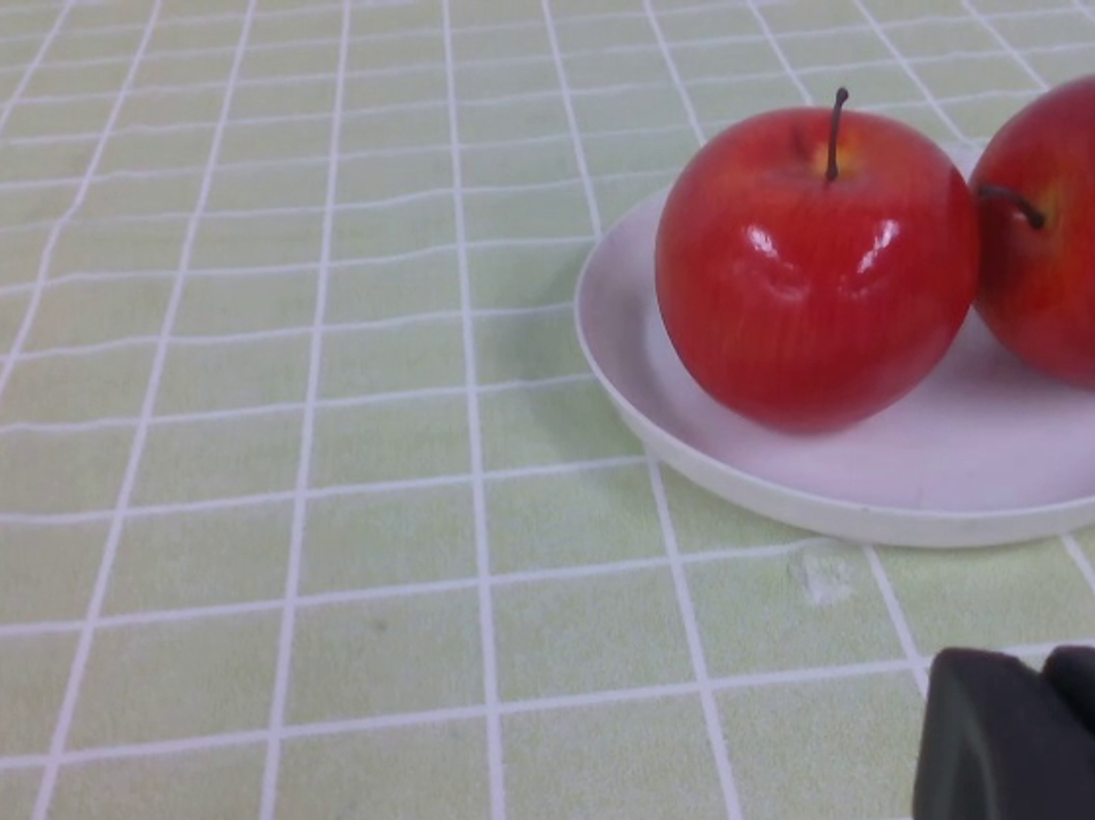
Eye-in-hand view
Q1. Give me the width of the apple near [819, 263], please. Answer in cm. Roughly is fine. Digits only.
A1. 8

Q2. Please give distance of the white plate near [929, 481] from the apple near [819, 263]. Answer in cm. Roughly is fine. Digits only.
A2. 7

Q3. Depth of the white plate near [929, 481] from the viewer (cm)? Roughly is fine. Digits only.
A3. 31

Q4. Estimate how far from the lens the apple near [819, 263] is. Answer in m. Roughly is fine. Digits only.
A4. 0.28

